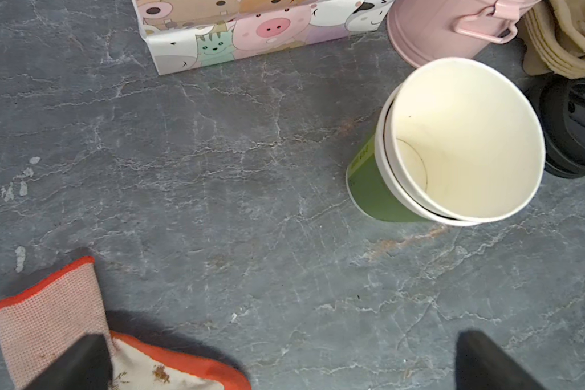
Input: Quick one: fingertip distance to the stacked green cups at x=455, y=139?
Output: 0.227 metres
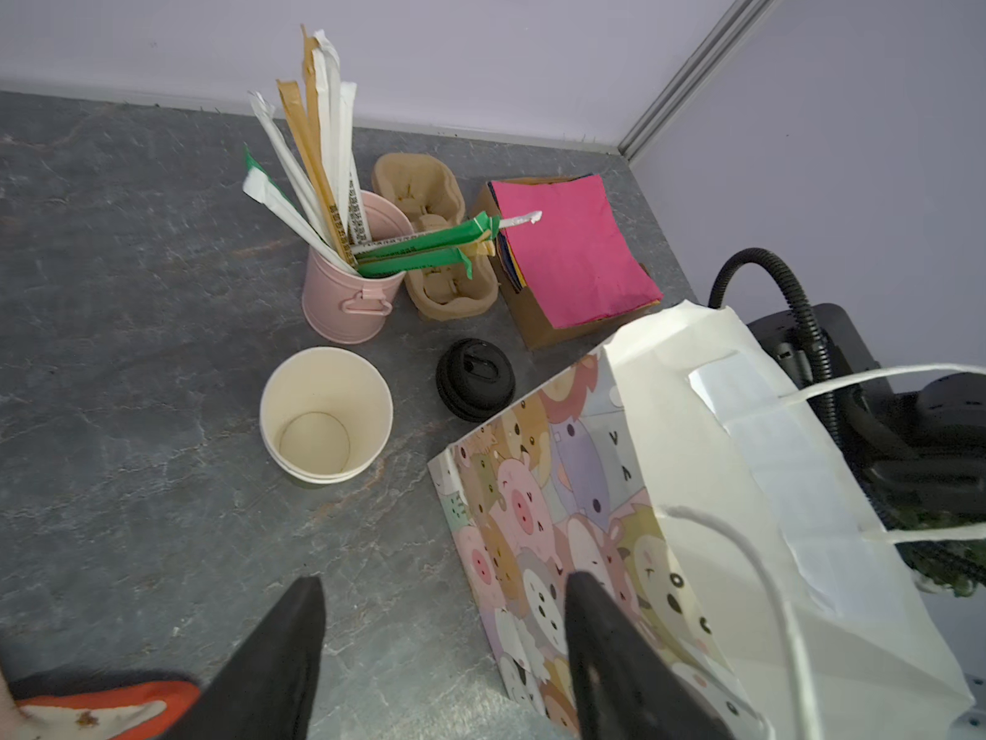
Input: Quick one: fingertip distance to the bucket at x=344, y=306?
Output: 0.309 metres
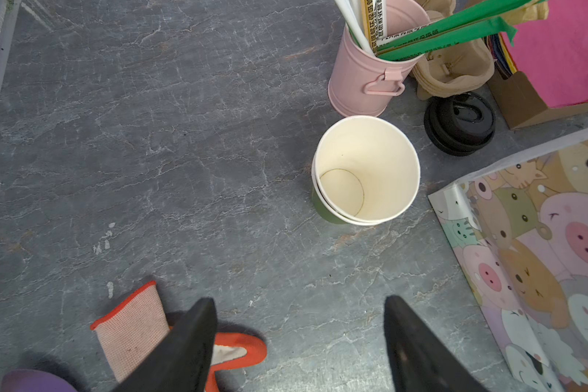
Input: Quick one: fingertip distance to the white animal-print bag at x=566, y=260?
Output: 0.216 metres
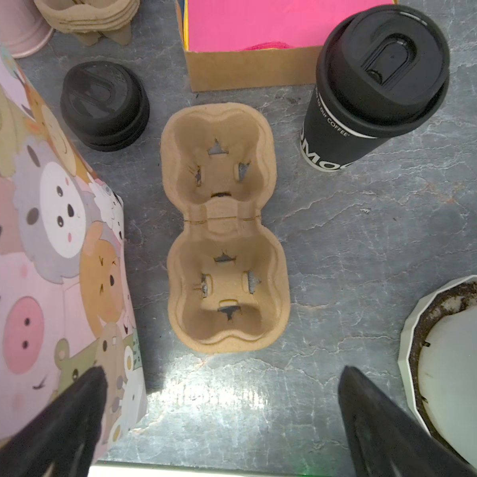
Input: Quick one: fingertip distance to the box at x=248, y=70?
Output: 0.281 metres
